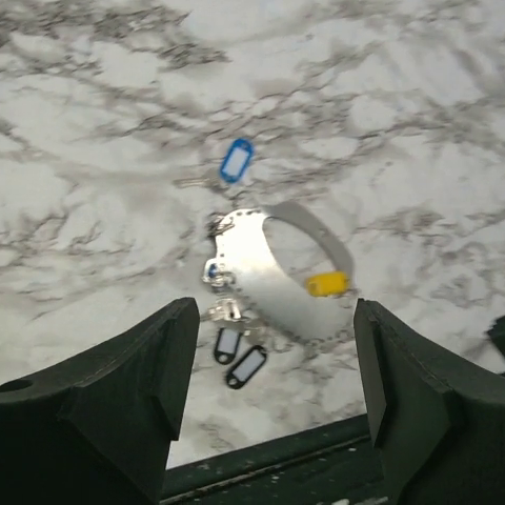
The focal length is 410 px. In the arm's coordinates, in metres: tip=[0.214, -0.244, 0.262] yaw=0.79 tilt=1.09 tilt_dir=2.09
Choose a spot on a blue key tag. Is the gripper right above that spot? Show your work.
Blue key tag: at (236, 162)
Spot straight below the gripper: (163, 315)
Offset right in the picture ≈ 0.062 m
Offset up in the picture ≈ 0.150 m
Picture right, in the arm's axes = (cos(yaw), sin(yaw)) = (cos(0.79), sin(0.79)) = (0.704, 0.710)
Picture up, in the arm's axes = (-sin(yaw), cos(yaw)) = (-0.710, 0.704)
Move = offset right × picture right + offset up × picture up = 0.062 × (0.704, 0.710) + 0.150 × (-0.710, 0.704) = (-0.063, 0.150) m
Target = tip + move = (0.214, -0.244) + (-0.063, 0.150) = (0.151, -0.094) m
Distance to move = √((-0.063)² + 0.150²) = 0.163 m
Lined up (within 0.02 m)? 0.163 ≥ 0.02, so no
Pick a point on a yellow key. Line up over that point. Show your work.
Yellow key: at (331, 283)
Spot straight below the gripper: (163, 315)
Offset right in the picture ≈ 0.164 m
Offset up in the picture ≈ 0.033 m
Picture right, in the arm's axes = (cos(yaw), sin(yaw)) = (cos(0.79), sin(0.79)) = (0.704, 0.710)
Picture up, in the arm's axes = (-sin(yaw), cos(yaw)) = (-0.710, 0.704)
Move = offset right × picture right + offset up × picture up = 0.164 × (0.704, 0.710) + 0.033 × (-0.710, 0.704) = (0.092, 0.140) m
Target = tip + move = (0.214, -0.244) + (0.092, 0.140) = (0.306, -0.104) m
Distance to move = √(0.092² + 0.140²) = 0.168 m
Lined up to begin with (within 0.02 m)? 0.168 ≥ 0.02, so no
